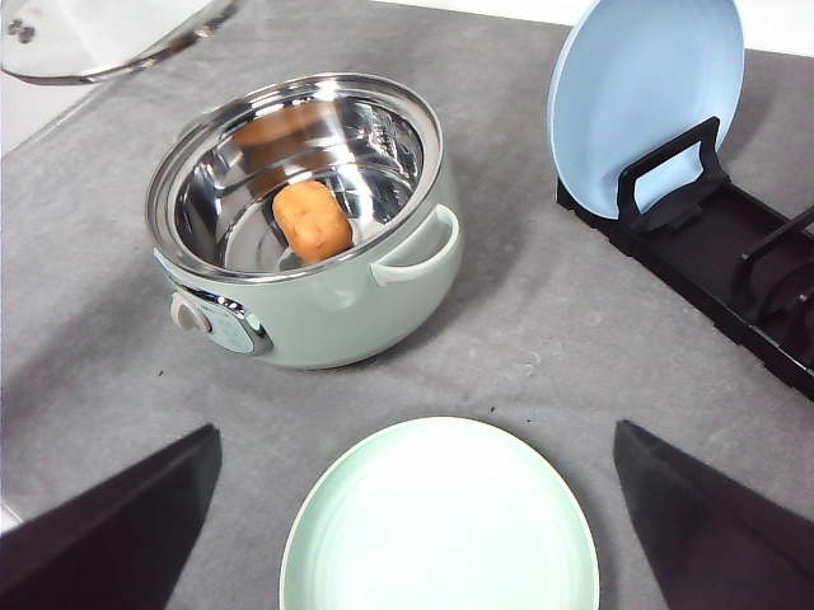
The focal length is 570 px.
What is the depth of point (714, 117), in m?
0.484
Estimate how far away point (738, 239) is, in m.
0.490
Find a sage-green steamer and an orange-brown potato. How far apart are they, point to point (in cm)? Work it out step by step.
Sage-green steamer: at (318, 305), depth ≈ 40.5 cm
Orange-brown potato: at (314, 219), depth ≈ 47.2 cm
Gap in the image plane ≈ 7.2 cm
Depth gap = 47.2 - 40.5 = 6.7 cm
Straight-line distance = √(gap in the image plane² + depth gap²) = √(7.2² + 6.7²) = 9.8 cm
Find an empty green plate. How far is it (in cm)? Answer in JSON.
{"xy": [438, 521], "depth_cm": 39.6}
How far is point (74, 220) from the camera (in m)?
0.680
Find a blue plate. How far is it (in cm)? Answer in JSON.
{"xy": [642, 90], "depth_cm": 49.1}
